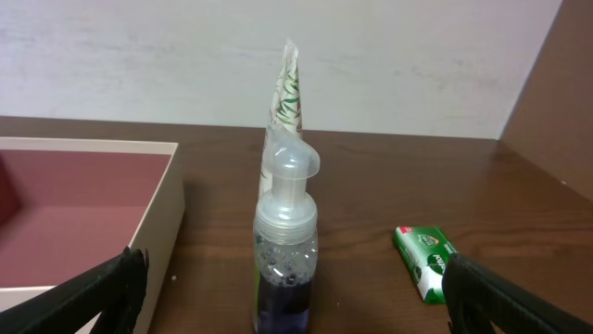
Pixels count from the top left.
After img = np.flipud(img), which side of the green packet seen at (422, 244) is the bottle seen at (284, 224) on, left or right? left
Which way would a fan aimed from the bottle seen at (284, 224) at the green packet seen at (422, 244) push the air, left or right as seen by the camera? right
